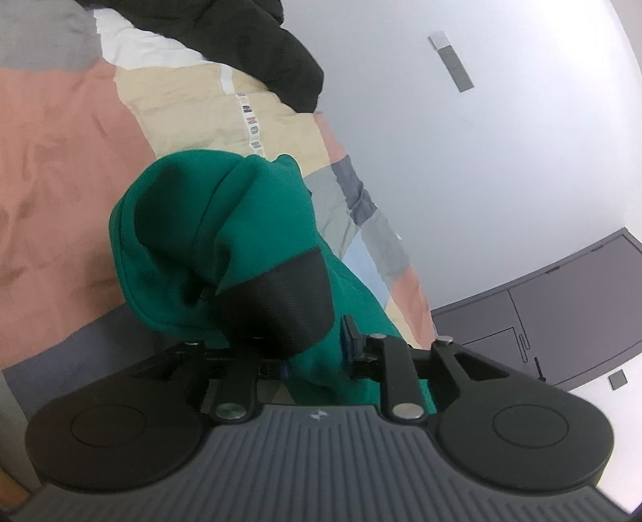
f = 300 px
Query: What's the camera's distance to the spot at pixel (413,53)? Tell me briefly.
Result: Roughly 4.2 ft from the viewpoint.
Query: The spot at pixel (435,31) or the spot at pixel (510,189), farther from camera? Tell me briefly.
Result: Farther: the spot at pixel (510,189)
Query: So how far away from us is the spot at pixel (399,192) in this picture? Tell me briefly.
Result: It's 5.5 ft away.
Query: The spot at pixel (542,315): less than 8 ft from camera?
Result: Yes.
